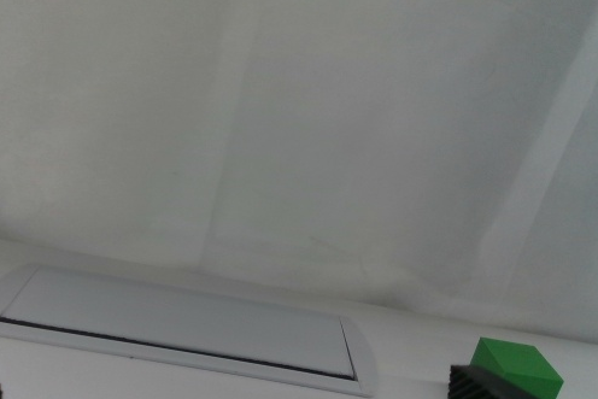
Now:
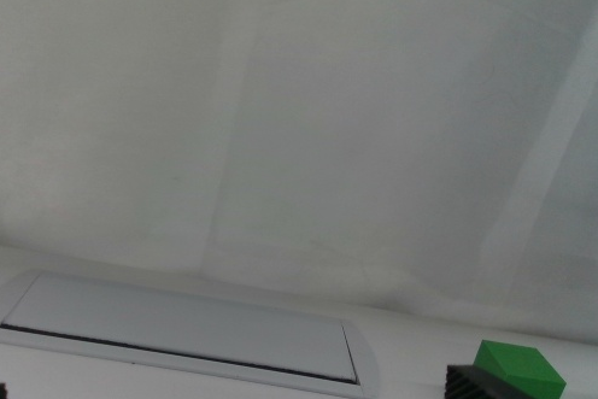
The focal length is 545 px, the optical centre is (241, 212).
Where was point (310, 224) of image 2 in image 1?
[309, 221]
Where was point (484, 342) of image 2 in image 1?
[482, 340]
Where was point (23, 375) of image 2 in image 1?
[20, 370]
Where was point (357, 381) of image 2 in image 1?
[355, 377]
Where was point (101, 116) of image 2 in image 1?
[101, 110]
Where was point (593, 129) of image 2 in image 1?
[594, 127]
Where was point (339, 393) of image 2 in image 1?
[337, 389]
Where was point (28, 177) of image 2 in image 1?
[27, 171]
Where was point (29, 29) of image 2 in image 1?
[29, 22]
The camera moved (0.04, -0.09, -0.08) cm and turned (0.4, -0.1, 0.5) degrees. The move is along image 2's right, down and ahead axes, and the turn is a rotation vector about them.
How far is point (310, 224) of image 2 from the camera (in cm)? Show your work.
In image 1: (309, 221)
Lens distortion: small
Corrected for the turn = (309, 221) rotated by (-0.4, 0.1, -0.5) degrees = (310, 224)
Disparity in x = 310 − 310 = 0 px, too small to triangulate
Estimated depth ≈ 56.0 cm
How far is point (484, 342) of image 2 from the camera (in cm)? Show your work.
In image 1: (482, 340)
Lens distortion: small
Corrected for the turn = (482, 340) rotated by (-0.4, 0.1, -0.5) degrees = (485, 342)
Disparity in x = 485 − 484 = 1 px, too small to triangulate
Estimated depth ≈ 44.2 cm
